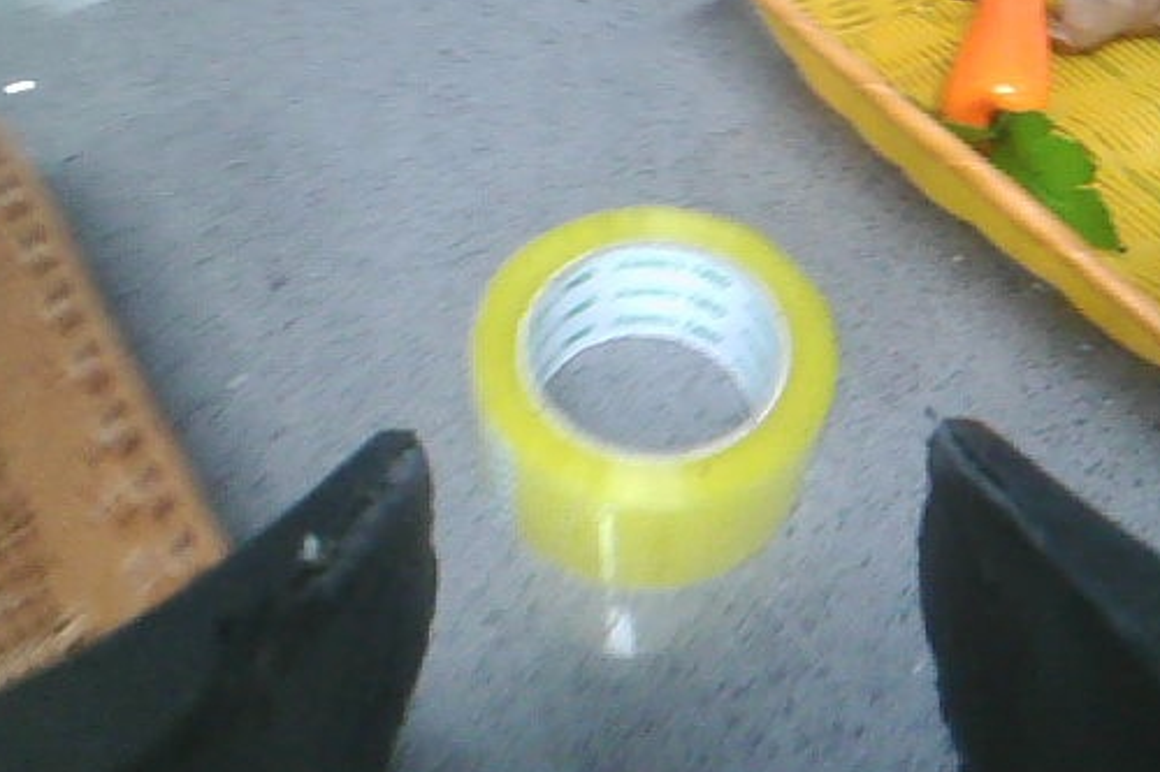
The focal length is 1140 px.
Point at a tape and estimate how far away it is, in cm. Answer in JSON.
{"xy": [620, 513], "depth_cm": 31.9}
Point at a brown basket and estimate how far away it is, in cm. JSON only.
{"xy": [75, 522], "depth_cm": 30.1}
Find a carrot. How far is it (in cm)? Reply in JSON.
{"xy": [1003, 66], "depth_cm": 44.9}
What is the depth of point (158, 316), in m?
0.396
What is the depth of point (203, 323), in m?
0.396
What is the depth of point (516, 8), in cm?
52.4
